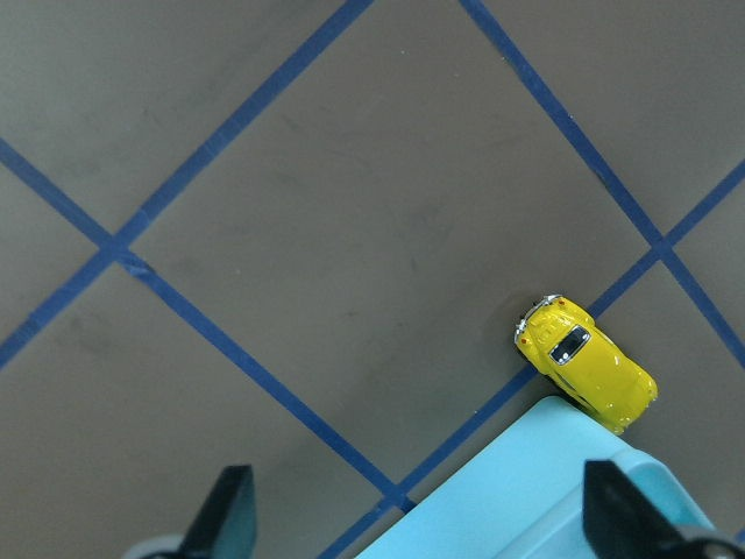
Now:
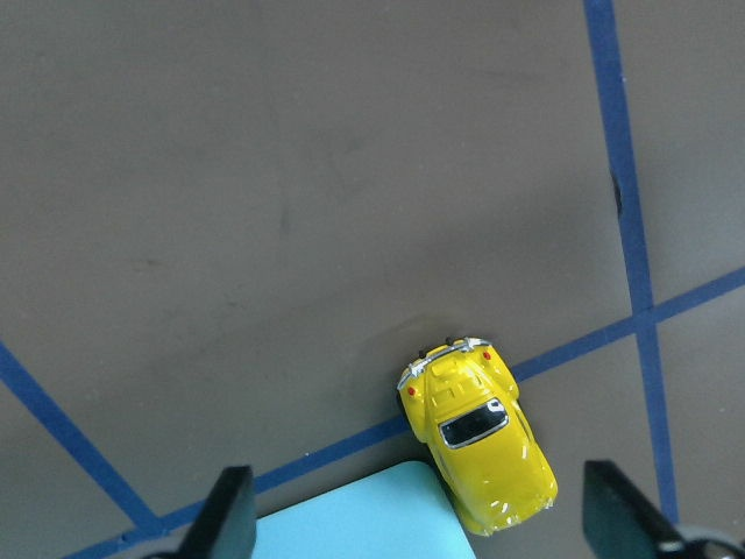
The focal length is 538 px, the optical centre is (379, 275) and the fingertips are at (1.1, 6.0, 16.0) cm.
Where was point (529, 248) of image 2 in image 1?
[560, 230]
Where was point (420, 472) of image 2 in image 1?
[556, 401]
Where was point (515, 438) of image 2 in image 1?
[603, 349]
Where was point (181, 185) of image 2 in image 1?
[354, 266]
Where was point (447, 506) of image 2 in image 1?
[587, 418]
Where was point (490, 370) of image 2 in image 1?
[568, 311]
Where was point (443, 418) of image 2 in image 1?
[549, 349]
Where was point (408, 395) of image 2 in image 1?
[522, 344]
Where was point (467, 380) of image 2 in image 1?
[555, 320]
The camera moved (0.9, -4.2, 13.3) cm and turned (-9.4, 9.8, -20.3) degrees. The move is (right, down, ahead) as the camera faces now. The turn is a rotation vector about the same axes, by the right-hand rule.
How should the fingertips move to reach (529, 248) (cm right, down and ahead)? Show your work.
Same point in image 1: (560, 230)
Lens distortion: small
With the camera's turn undone = (560, 230) rotated by (9.4, -9.8, 20.3) degrees = (486, 194)
Parallax in y = 194 − 248 = -54 px
Pixels from centre = 194 − 275 = -81 px
Depth = (focal length × move down − pixels from centre × move ahead) ÷ parallax = (538 × (-4.2) − (-81) × 13.3) ÷ (-54) = (-2259.6 − (-1077.3)) ÷ (-54) = -1182.3 ÷ (-54) = 21.9 cm
Right of the camera = (x − centre x) × depth ÷ focal length = (529 − 379) × 21.9 ÷ 538 = 6.1 cm
Down from the camera = (y − centre y) × depth ÷ focal length = (248 − 275) × 21.9 ÷ 538 = -1.1 cm
From the fingertips = (right, down, depth) − fingertips = (6.1, -1.1, 21.9) − (1.1, 6.0, 16.0) = (5.0, -7.1, 5.9) cm
Is that point where the fingertips would close? no
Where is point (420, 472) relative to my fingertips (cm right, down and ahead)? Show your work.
Same point in image 1: (556, 401)
Lens distortion: small
With the camera's turn undone = (556, 401) rotated by (9.4, -9.8, 20.3) degrees = (421, 344)
Parallax in y = 344 − 472 = -128 px
Pixels from centre = 344 − 275 = 69 px
Depth = (focal length × move down − pixels from centre × move ahead) ÷ parallax = (538 × (-4.2) − 69 × 13.3) ÷ (-128) = (-2259.6 − 917.7) ÷ (-128) = -3177.3 ÷ (-128) = 24.8 cm
Right of the camera = (x − centre x) × depth ÷ focal length = (420 − 379) × 24.8 ÷ 538 = 1.9 cm
Down from the camera = (y − centre y) × depth ÷ focal length = (472 − 275) × 24.8 ÷ 538 = 9.1 cm
From the fingertips = (right, down, depth) − fingertips = (1.9, 9.1, 24.8) − (1.1, 6.0, 16.0) = (0.8, 3.1, 8.8) cm
Is that point where the fingertips would close? no
